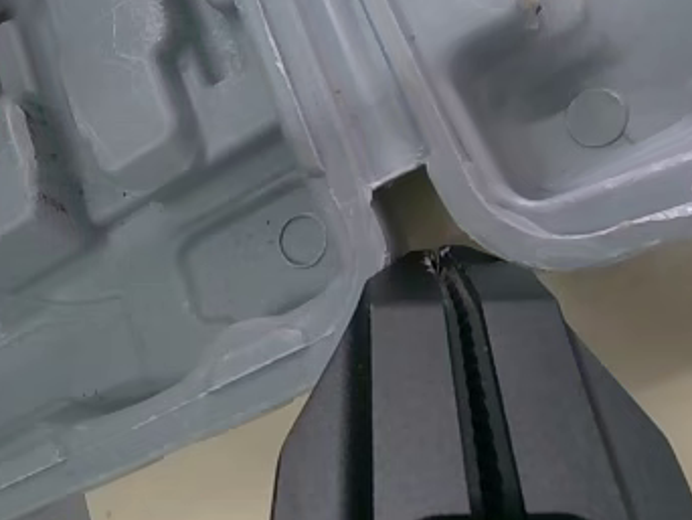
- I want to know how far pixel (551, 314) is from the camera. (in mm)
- 78 mm
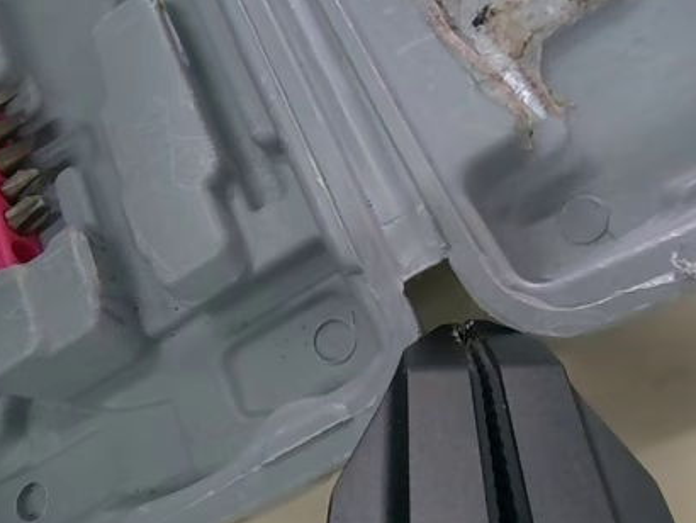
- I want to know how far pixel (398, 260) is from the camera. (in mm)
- 99 mm
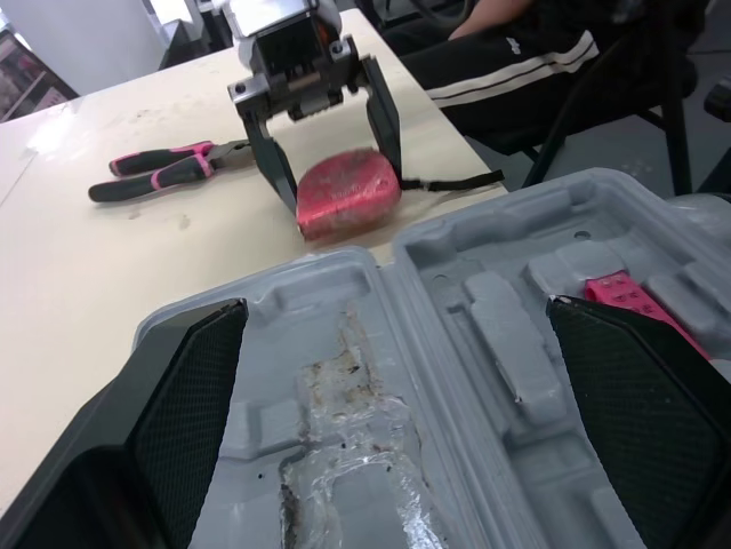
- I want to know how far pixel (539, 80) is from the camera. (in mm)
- 810 mm
